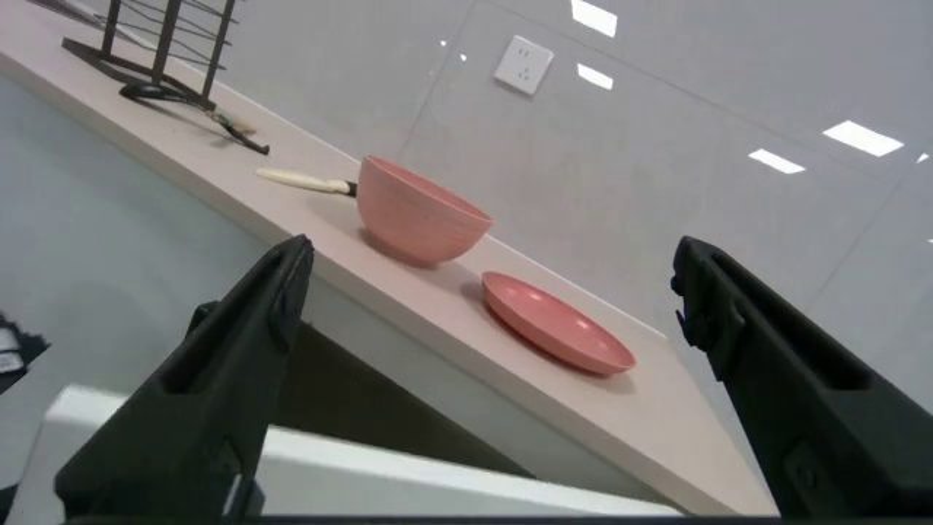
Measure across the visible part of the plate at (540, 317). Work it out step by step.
Real span ≈ 15.4 cm
Endpoints: (483, 280), (623, 371)
Span in pixels = √((623 − 483)² + (371 − 280)²) = 167 px
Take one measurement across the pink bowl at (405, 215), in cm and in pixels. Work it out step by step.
Real span ≈ 11.9 cm
Endpoints: (357, 190), (468, 248)
Span in pixels = √((468 − 357)² + (248 − 190)²) = 125 px
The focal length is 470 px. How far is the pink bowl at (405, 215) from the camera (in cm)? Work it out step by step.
Depth = focal length × real span ÷ span in pixels = 470 × 11.9 ÷ 125 = 44.7 cm
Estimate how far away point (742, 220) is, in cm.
80.2
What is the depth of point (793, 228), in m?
0.779
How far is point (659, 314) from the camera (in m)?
0.864
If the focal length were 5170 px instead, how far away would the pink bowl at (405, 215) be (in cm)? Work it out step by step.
Depth = focal length × real span ÷ span in pixels = 5170 × 11.9 ÷ 125 = 492.2 cm
